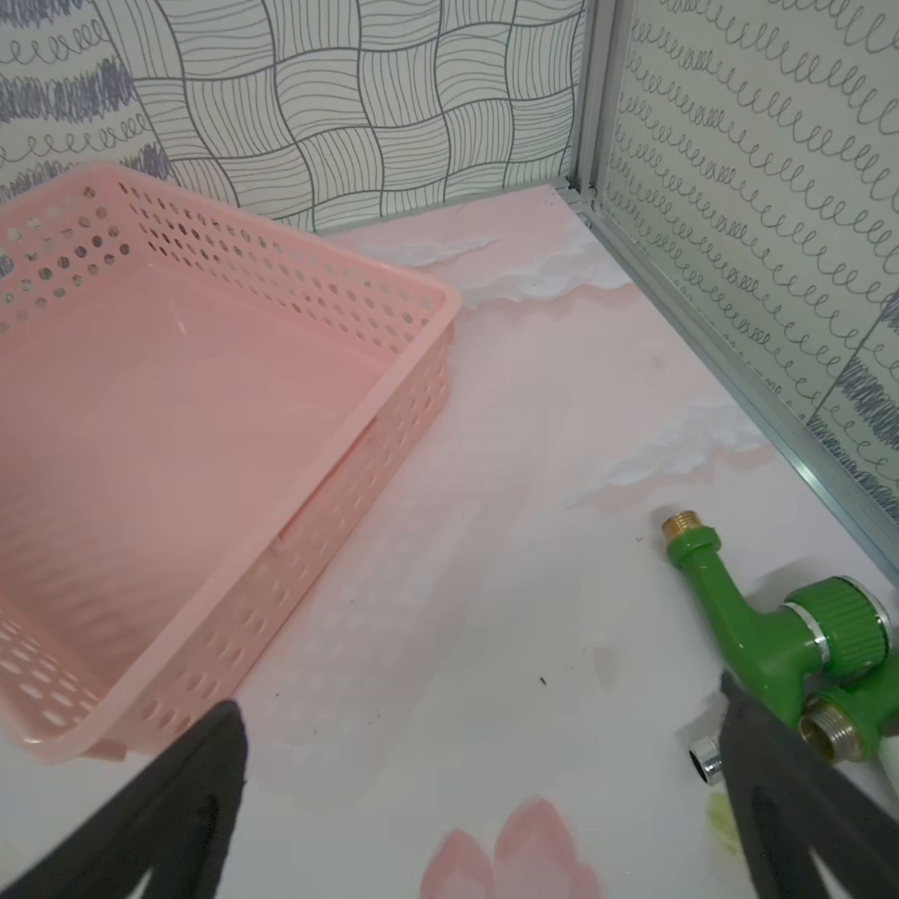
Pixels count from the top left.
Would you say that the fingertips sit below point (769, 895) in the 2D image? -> no
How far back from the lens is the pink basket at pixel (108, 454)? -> 33.0 cm
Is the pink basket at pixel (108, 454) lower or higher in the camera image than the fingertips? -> higher
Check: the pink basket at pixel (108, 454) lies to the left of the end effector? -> yes
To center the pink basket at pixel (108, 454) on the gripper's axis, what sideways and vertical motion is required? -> left: 24.5 cm; down: 6.6 cm
